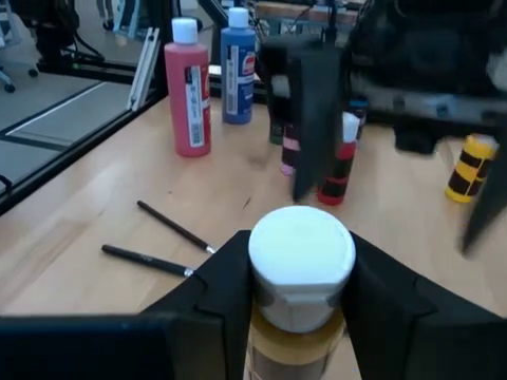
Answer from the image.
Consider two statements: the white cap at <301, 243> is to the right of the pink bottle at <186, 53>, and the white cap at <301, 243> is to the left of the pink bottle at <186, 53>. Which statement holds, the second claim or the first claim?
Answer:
the first claim
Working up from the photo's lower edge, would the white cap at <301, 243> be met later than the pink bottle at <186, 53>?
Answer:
no
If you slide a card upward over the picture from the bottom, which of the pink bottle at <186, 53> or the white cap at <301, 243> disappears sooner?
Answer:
the white cap
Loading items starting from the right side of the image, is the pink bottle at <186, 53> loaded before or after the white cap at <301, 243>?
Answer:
after
